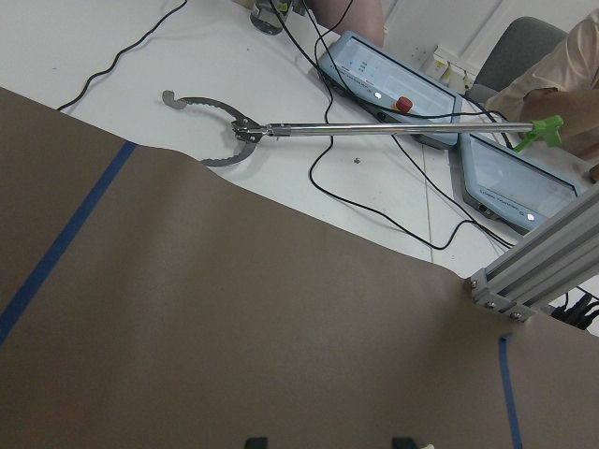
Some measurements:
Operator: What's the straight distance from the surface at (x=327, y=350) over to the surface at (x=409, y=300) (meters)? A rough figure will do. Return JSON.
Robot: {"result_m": 0.11}
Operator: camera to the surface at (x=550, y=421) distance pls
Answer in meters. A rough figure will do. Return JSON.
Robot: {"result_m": 0.40}
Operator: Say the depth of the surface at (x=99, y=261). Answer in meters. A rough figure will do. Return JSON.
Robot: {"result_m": 0.32}
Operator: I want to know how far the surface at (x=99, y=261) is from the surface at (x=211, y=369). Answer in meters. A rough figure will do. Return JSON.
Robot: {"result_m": 0.11}
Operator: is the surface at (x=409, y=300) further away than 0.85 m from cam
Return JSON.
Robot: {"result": false}
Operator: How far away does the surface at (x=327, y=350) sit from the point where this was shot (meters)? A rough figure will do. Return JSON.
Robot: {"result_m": 0.35}
